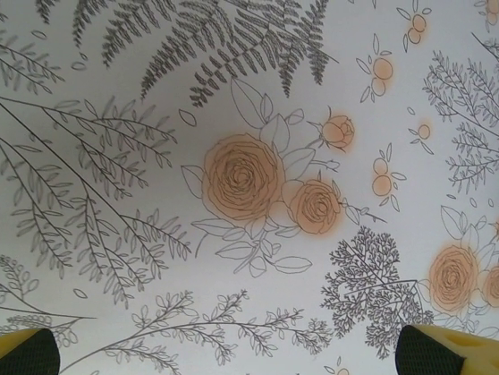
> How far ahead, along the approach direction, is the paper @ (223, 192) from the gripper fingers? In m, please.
For the fingertips to be even with the paper @ (223, 192), the arm must advance 0.08 meters.
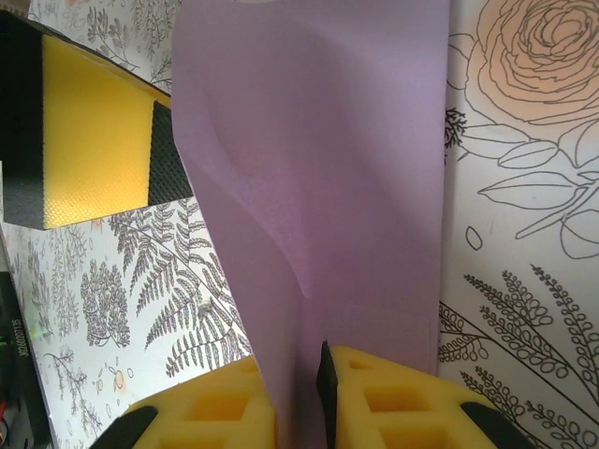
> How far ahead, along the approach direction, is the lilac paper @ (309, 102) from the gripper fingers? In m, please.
For the fingertips to be even with the lilac paper @ (309, 102), the arm must advance 0.04 meters.
